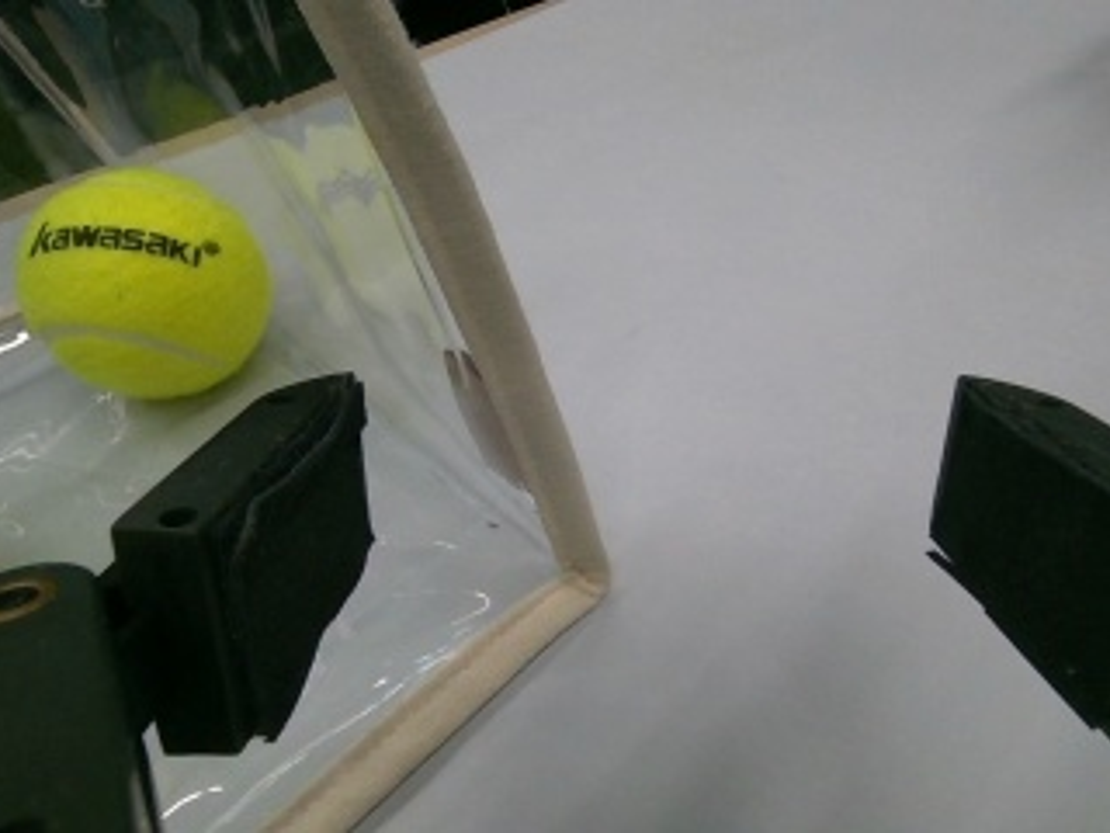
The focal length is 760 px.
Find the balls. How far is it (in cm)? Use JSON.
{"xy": [143, 282], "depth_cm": 19.4}
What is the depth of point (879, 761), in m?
0.138
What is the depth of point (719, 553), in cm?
17.5
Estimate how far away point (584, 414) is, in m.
0.215
